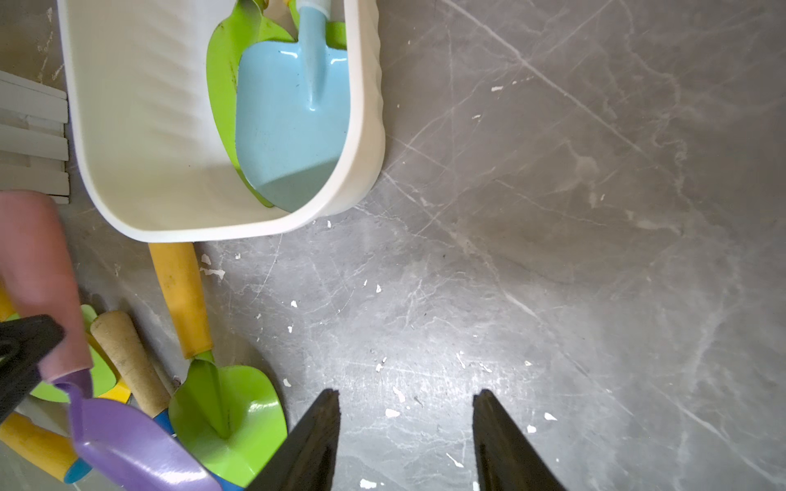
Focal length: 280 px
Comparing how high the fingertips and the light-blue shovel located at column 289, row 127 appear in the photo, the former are lower.
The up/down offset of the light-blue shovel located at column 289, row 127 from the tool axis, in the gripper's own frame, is 74 mm up.
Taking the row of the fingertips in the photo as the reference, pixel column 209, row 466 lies below it.
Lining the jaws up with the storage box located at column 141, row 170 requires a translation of 157 mm left and 52 mm up.
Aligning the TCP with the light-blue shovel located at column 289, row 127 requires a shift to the left.
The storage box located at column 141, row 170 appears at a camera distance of 165 mm.
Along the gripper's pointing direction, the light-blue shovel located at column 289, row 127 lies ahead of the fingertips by 112 mm.
